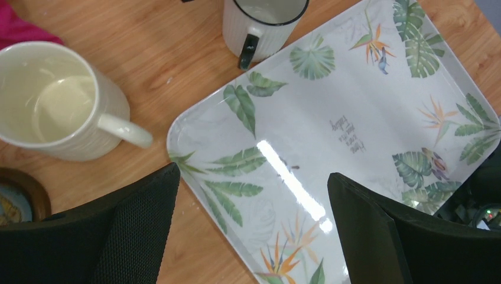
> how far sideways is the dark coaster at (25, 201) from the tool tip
0.236 m left or so.
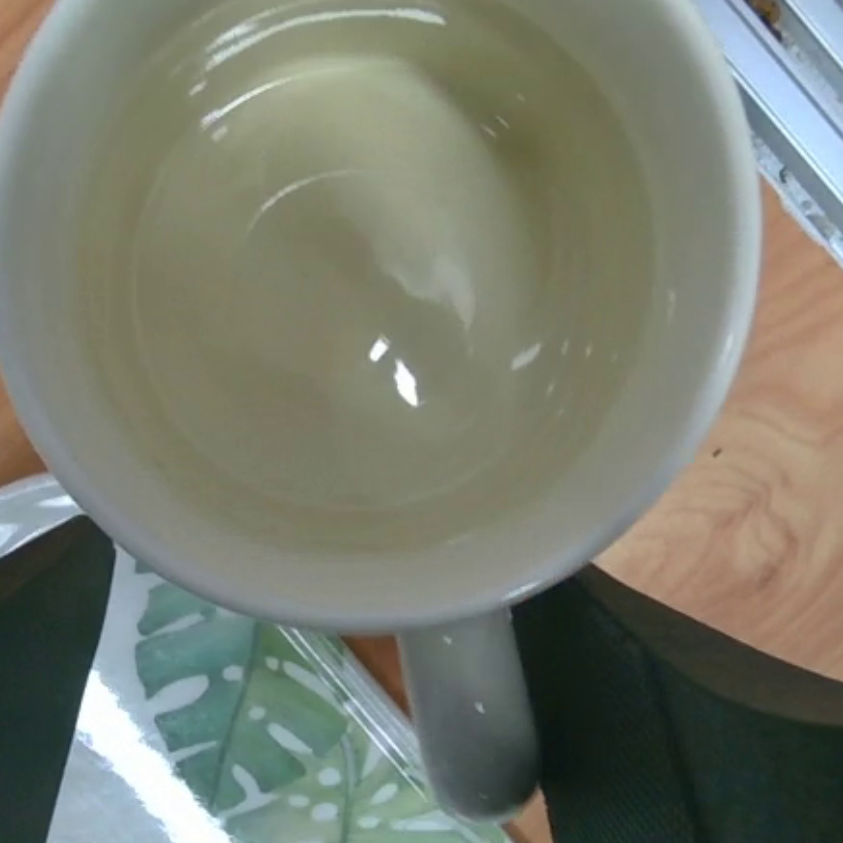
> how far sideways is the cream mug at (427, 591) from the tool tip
0.018 m right or so.
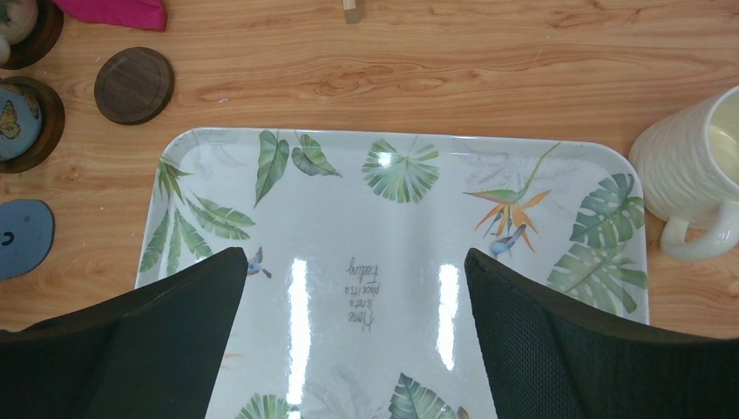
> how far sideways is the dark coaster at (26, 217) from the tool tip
0.355 m left or so.
